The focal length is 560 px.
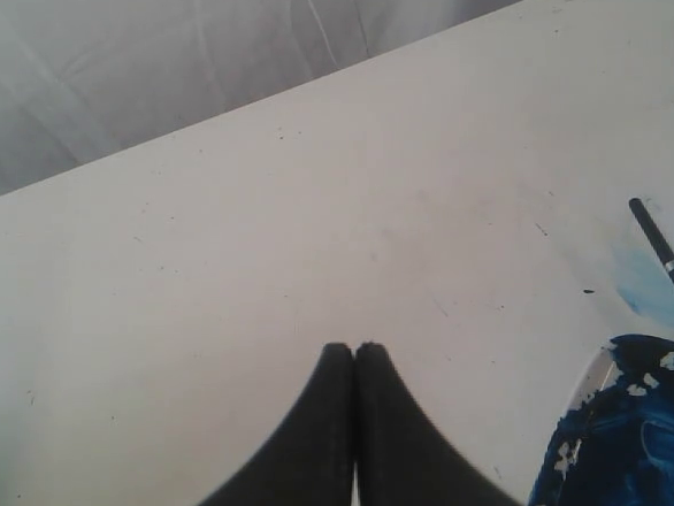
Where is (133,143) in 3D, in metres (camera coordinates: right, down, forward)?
(-0.280, -0.152, 0.785)

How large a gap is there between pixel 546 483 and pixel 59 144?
706mm

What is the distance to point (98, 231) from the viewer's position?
1.956 feet

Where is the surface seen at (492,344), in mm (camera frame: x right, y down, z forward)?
(113, 66, 413)

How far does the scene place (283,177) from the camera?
573 millimetres

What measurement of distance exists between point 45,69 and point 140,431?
467 millimetres

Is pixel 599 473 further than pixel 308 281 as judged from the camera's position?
No

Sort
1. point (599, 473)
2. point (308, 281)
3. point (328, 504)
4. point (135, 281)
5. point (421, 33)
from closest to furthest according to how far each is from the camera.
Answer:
1. point (328, 504)
2. point (599, 473)
3. point (308, 281)
4. point (135, 281)
5. point (421, 33)

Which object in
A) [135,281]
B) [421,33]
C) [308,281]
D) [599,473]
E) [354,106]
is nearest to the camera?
[599,473]

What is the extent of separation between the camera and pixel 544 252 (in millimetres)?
446

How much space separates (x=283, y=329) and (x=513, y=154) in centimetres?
25.9

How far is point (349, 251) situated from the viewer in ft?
1.630

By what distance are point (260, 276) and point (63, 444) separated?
20.1cm

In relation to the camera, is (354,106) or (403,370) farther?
(354,106)

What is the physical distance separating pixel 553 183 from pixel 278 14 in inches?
15.89

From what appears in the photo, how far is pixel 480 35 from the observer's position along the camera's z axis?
0.626 meters

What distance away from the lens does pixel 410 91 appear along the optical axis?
60.2 cm

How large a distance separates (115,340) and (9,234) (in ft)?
0.750

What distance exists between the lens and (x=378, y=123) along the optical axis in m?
0.584

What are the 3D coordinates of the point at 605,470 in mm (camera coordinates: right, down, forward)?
(160, 130, 343)

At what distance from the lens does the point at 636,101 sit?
1.677 feet

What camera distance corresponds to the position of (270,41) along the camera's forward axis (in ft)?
2.347

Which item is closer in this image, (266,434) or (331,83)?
(266,434)
